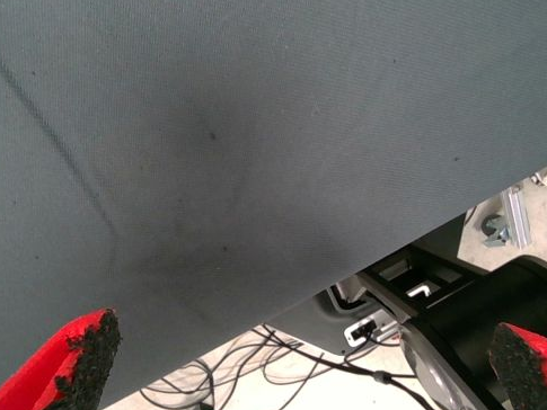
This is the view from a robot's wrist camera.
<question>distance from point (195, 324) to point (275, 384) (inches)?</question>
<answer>49.3</answer>
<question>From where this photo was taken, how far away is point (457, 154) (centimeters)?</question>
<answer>19.3</answer>
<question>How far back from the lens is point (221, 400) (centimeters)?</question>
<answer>129.7</answer>
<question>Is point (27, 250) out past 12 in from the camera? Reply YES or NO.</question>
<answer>NO</answer>
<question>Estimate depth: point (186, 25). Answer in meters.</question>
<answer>0.147</answer>
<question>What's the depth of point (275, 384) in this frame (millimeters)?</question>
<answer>1332</answer>
